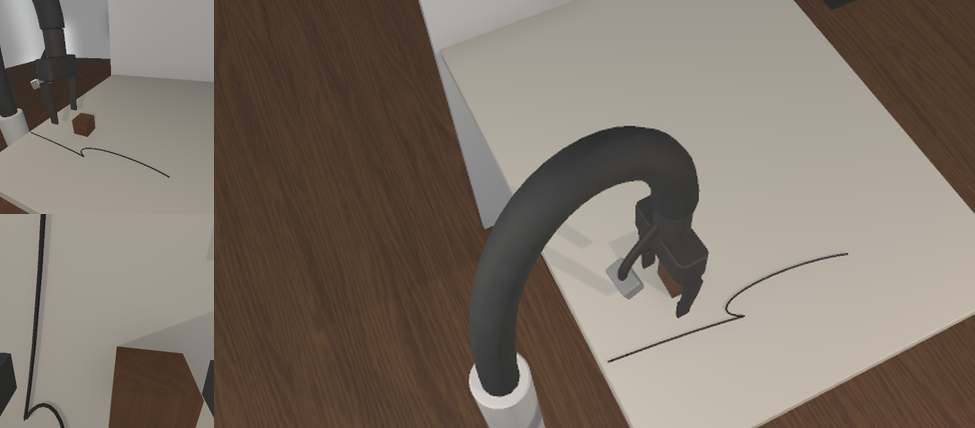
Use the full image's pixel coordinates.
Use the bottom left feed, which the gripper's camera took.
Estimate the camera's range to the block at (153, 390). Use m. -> 0.122 m
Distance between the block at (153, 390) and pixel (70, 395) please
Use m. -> 0.090 m
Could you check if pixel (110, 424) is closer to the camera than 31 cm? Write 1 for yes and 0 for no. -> 1
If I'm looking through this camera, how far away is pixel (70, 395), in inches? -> 7.4 in
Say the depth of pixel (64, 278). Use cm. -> 14.9 cm
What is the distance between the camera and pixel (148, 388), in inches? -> 4.9 in
